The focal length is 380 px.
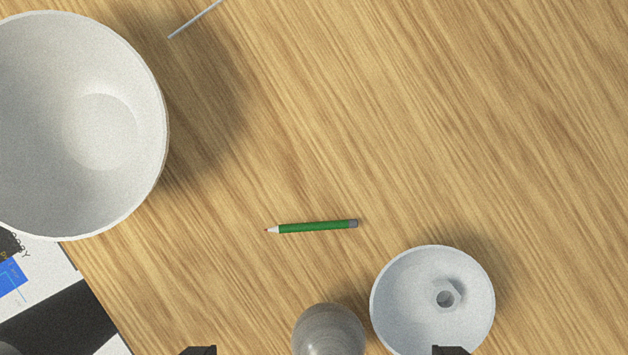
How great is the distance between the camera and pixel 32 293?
101.5cm

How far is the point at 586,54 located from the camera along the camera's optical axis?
0.34m

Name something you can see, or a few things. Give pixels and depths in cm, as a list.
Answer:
- ball (328,331): 30.5 cm
- nut (445,305): 34.9 cm
- pen (314,226): 35.0 cm
- bowl (415,313): 35.9 cm

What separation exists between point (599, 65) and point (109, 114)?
454 mm

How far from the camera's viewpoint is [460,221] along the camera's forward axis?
0.36m

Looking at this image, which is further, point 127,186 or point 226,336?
point 226,336

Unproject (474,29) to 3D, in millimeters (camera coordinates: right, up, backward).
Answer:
(146, 136, -343)

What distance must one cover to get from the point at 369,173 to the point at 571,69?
0.21 meters

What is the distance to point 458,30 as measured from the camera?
343 millimetres

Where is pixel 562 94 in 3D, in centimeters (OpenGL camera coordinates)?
(22.9, 7.7, -34.5)

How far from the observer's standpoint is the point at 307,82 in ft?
1.14

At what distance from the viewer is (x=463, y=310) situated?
0.35 meters

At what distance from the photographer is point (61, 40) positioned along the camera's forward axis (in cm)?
31.4

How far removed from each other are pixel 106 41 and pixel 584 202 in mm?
447

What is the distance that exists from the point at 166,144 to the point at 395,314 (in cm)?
25.6

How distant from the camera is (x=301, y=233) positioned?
35.9 centimetres
